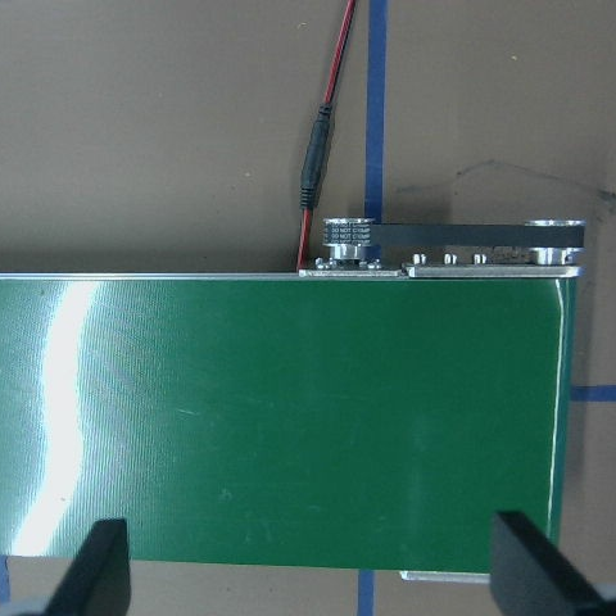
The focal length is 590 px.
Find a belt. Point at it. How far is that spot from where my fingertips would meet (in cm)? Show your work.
Where the fingertips would meet: pixel (305, 527), depth: about 16.0 cm
Belt: pixel (207, 425), depth: about 29.9 cm
Forward = object depth - fingertip depth = 29.9 - 16.0 = 13.9 cm
Right of the fingertips: about -4.0 cm
Down from the fingertips: about 0.1 cm
Total distance = sqrt(forward^2 + right^2 + down^2) = sqrt(13.9^2 + (-4.0)^2 + 0.1^2) = 14.5 cm
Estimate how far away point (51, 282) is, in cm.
29.6
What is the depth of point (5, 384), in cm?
30.6
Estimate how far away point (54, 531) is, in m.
0.312
